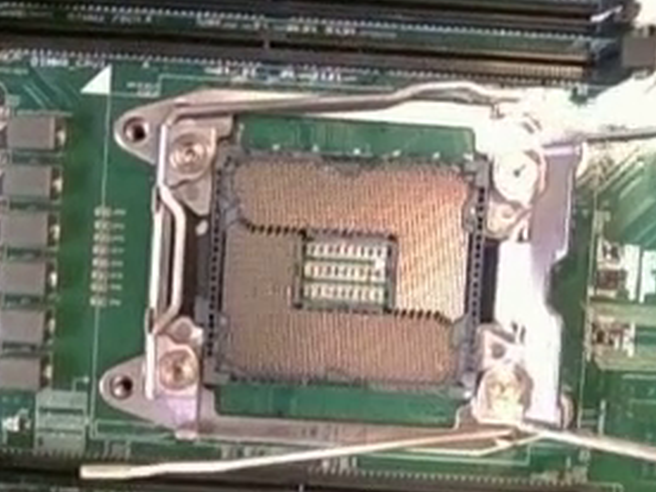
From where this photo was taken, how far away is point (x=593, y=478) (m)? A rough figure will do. I'd say 0.21 metres.
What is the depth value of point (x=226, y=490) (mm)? Its depth is about 199 millimetres.
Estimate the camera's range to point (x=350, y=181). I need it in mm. I'd say 205 millimetres.
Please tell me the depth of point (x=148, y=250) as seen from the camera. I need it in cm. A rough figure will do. 20 centimetres, roughly.
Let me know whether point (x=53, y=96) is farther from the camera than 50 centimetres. no
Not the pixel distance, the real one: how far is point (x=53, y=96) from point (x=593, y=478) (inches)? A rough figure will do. Somewhere around 6 inches.
